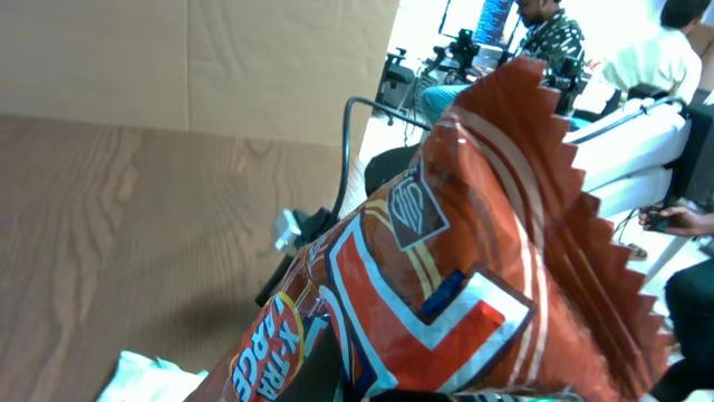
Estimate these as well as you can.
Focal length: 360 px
distance camera pixel (566, 49)
(A) 248.1 centimetres
(B) 108.9 centimetres
(C) 164.4 centimetres
=> C
Camera distance of pixel (251, 143)?
(A) 340.8 centimetres
(B) 167.4 centimetres
(C) 82.2 centimetres
=> C
What's the distance to pixel (114, 370) from the camera position?
(A) 34.2 centimetres
(B) 122.2 centimetres
(C) 231.1 centimetres
(D) 64.6 centimetres
=> A
camera to pixel (73, 77) distance pls
(A) 132.6 centimetres
(B) 67.9 centimetres
=> B
From this vantage point, how far off is pixel (335, 340)?
(A) 25.2 centimetres
(B) 13.6 centimetres
(C) 46.5 centimetres
(D) 7.4 centimetres
=> D
Tell me the distance from the viewpoint to pixel (309, 188).
(A) 345.6 centimetres
(B) 71.9 centimetres
(C) 157.6 centimetres
=> B
Need depth of pixel (249, 35) from the camera.
(A) 445.9 centimetres
(B) 72.3 centimetres
(C) 243.1 centimetres
(D) 132.6 centimetres
=> B
